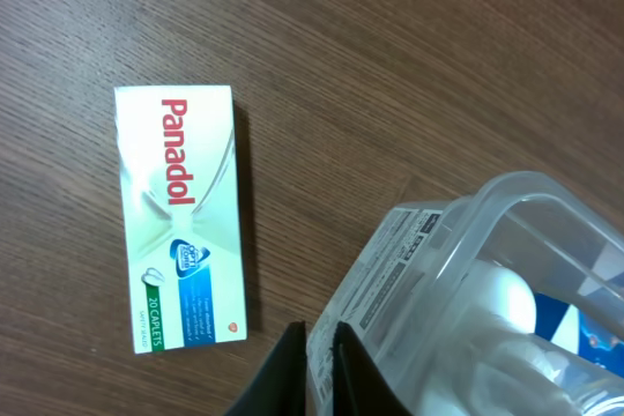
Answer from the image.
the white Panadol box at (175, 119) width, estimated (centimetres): 4.9
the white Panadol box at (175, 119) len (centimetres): 11.8
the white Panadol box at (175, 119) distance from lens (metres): 0.167
